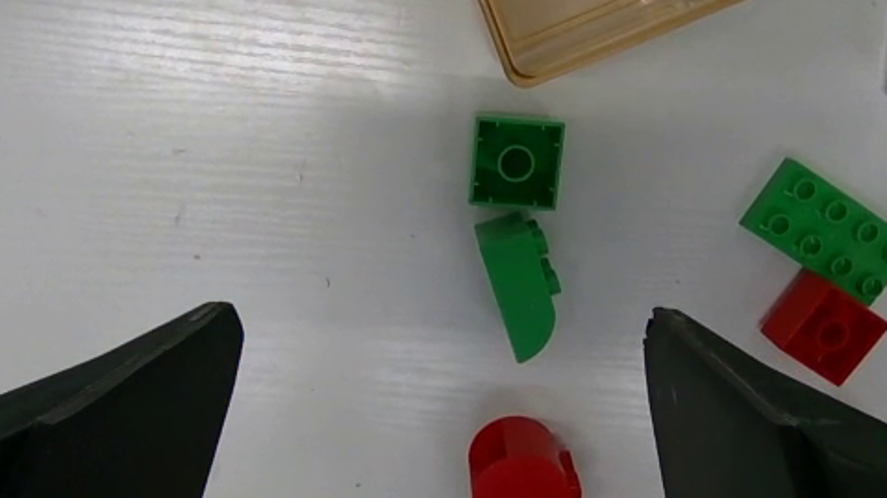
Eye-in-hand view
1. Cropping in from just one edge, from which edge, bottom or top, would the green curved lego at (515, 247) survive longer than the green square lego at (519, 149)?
top
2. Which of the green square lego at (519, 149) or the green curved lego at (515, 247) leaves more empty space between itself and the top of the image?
the green curved lego
